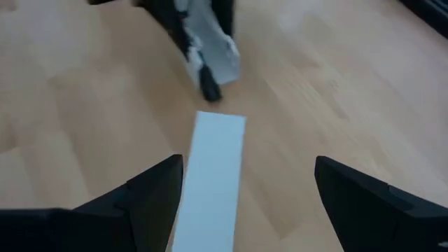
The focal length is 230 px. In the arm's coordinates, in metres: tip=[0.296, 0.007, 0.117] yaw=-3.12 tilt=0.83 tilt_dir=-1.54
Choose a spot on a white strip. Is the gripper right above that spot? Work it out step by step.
White strip: pixel (207, 209)
Going straight down, the gripper lands at: (238, 202)
Error right in the image ≈ -0.029 m
Error up in the image ≈ -0.005 m
Image right, in the arm's axes = (cos(yaw), sin(yaw)) = (cos(-3.12), sin(-3.12)) = (-1.000, -0.022)
Image up, in the arm's axes = (-sin(yaw), cos(yaw)) = (0.022, -1.000)
Move = error right × image right + error up × image up = -0.029 × (-1.000, -0.022) + (-0.005) × (0.022, -1.000) = (0.029, 0.006) m
Goal = tip + move = (0.296, 0.007) + (0.029, 0.006) = (0.325, 0.013) m
Length of the move = √(0.029² + 0.006²) = 0.030 m
Lined up (within 0.02 m)? 0.030 ≥ 0.02, so no
